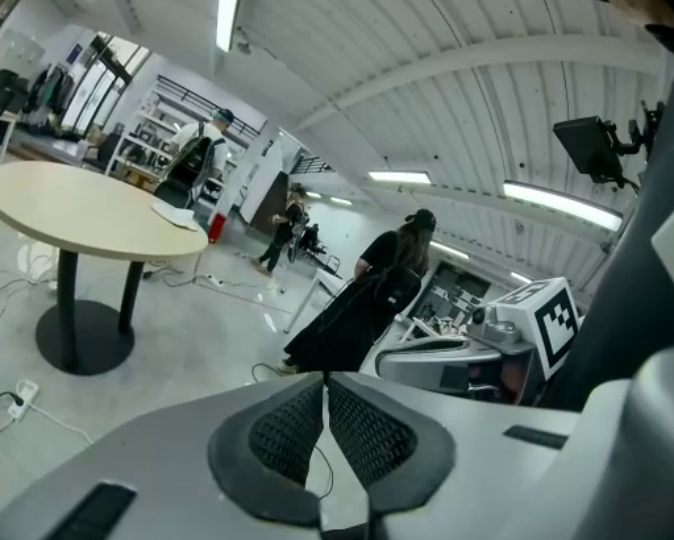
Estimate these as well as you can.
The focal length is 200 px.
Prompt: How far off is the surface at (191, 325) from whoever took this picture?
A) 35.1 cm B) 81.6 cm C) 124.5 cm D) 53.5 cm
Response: C

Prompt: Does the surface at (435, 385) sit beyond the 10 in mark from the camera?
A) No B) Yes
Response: A

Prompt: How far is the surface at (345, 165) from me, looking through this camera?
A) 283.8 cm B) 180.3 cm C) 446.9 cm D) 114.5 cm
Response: C

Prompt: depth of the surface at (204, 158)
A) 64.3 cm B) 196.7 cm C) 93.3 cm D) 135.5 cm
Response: D

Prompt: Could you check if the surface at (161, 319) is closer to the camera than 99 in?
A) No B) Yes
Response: B

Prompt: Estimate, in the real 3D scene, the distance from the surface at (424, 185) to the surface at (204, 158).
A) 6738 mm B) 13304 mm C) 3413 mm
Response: C

